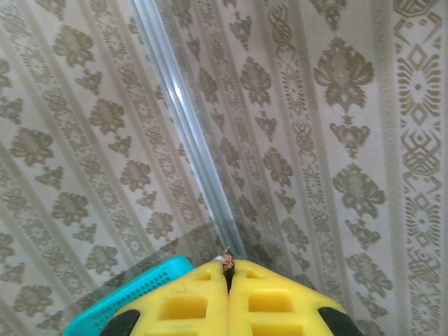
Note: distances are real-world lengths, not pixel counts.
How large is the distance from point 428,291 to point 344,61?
0.27m

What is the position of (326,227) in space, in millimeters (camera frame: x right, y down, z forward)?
(149, 87, 414)

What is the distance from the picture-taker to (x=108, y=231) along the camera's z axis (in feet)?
2.00

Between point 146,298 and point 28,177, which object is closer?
point 146,298

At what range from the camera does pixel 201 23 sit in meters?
0.44

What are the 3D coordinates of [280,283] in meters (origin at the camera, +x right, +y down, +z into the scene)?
(0.015, 0.030, 0.076)

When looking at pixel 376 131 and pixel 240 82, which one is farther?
pixel 240 82

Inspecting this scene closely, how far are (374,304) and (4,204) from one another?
62.7 cm

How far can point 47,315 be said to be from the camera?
0.58 metres

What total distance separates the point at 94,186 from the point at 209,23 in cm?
38.1

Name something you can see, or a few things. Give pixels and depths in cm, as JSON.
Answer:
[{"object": "aluminium frame post", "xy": [185, 131], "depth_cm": 63.2}, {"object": "teal plastic basket", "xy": [127, 293], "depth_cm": 58.7}]

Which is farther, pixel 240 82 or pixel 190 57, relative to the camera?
pixel 190 57

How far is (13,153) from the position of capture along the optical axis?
49.6 centimetres

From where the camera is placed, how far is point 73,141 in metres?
0.54

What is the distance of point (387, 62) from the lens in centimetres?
23.9

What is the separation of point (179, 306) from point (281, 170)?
0.39 m

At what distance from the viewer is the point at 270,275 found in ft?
0.26

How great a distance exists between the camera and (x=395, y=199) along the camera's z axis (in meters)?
0.29
